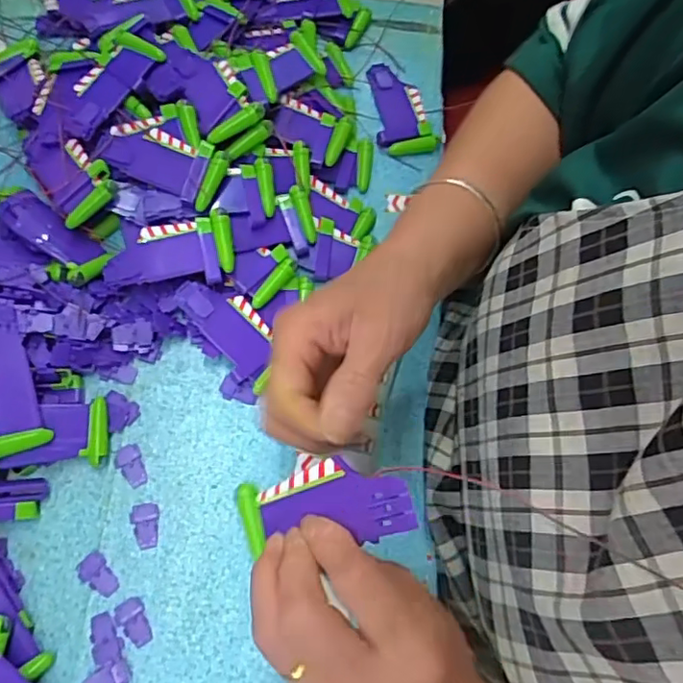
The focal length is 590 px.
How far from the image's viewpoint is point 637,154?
0.28 metres

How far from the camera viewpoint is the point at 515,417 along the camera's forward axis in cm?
28.0

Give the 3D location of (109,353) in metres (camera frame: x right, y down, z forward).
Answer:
(-0.158, 0.008, 0.386)

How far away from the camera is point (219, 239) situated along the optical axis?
0.39 metres

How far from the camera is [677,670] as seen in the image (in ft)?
0.69

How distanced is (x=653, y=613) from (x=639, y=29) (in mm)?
276

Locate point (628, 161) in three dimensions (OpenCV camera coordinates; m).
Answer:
(0.130, -0.083, 0.288)

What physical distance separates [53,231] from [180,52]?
16.2 centimetres

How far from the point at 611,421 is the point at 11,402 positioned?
32.5 centimetres

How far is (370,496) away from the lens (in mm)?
253

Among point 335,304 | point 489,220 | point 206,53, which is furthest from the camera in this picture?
point 206,53

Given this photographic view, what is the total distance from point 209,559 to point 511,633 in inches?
7.10

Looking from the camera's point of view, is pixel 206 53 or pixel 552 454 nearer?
pixel 552 454

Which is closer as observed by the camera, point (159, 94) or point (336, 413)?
point (336, 413)

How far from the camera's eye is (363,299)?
28.4cm

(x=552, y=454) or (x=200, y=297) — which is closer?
(x=552, y=454)

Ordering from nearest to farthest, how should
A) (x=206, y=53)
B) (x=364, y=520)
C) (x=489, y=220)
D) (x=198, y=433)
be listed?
(x=364, y=520), (x=489, y=220), (x=198, y=433), (x=206, y=53)

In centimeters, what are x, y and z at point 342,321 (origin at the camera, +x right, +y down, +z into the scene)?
(-0.1, -1.0, 28.7)

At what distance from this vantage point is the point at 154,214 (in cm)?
39.5

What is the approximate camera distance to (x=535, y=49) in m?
0.40

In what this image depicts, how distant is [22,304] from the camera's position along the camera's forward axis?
361 mm

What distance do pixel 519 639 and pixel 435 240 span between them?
0.19 metres

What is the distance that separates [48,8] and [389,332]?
430mm
